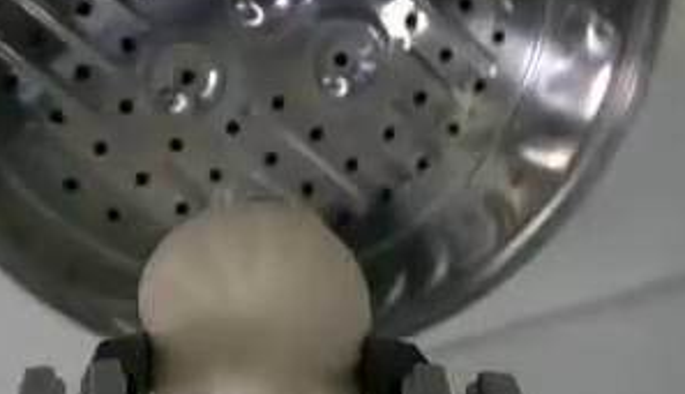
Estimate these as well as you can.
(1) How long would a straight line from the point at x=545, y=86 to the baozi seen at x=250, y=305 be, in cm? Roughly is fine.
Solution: around 20 cm
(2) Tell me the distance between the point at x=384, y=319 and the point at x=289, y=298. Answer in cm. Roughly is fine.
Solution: around 11 cm
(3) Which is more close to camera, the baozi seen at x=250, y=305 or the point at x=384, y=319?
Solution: the baozi seen at x=250, y=305
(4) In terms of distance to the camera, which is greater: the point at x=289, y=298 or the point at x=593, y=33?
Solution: the point at x=593, y=33
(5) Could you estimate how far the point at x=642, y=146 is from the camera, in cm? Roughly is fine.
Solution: around 59 cm
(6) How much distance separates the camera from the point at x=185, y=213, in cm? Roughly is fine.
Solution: around 35 cm
